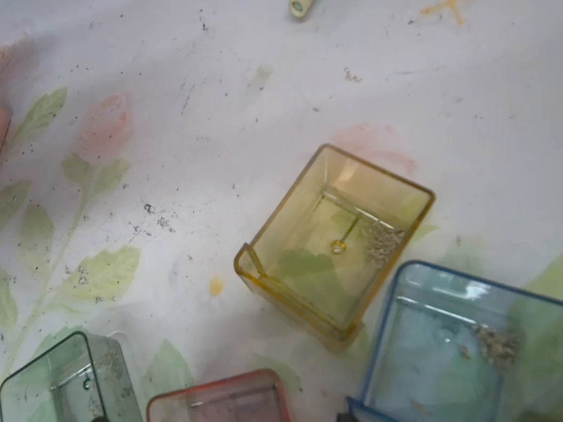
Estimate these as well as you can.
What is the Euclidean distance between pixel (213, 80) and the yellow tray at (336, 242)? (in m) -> 0.118
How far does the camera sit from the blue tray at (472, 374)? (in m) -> 0.121
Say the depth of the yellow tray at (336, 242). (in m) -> 0.146
